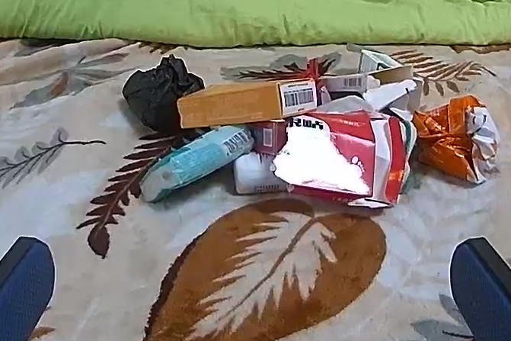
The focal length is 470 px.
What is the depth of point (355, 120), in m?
0.330
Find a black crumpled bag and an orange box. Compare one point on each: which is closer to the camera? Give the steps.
Black crumpled bag: pixel (162, 90), depth ~ 40.0 cm
Orange box: pixel (246, 105), depth ~ 33.4 cm
Comparison: 33.4 < 40.0
Closer: orange box
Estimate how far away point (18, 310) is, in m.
0.086
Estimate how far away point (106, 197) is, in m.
0.319
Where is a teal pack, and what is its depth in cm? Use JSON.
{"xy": [193, 162], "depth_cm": 29.9}
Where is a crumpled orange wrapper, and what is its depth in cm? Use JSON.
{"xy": [448, 143], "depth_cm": 33.7}
